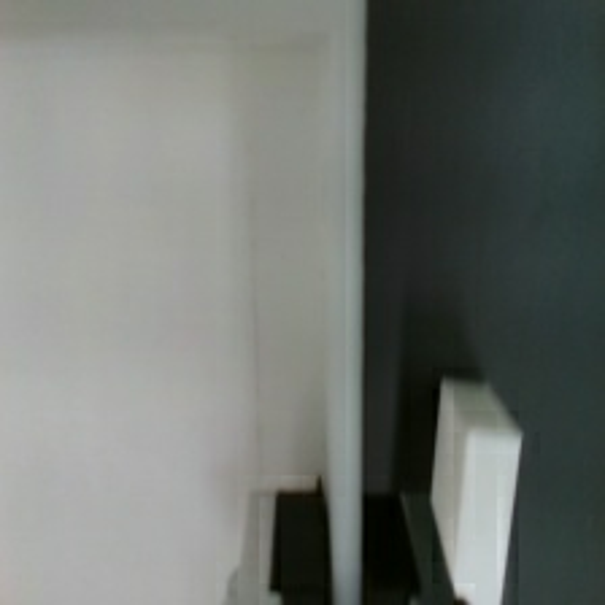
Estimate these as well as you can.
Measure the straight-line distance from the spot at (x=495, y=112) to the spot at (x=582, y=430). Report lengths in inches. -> 3.7in
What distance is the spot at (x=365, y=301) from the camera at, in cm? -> 18.3cm
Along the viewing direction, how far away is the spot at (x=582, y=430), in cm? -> 19.6cm
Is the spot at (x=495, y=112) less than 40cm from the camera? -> yep
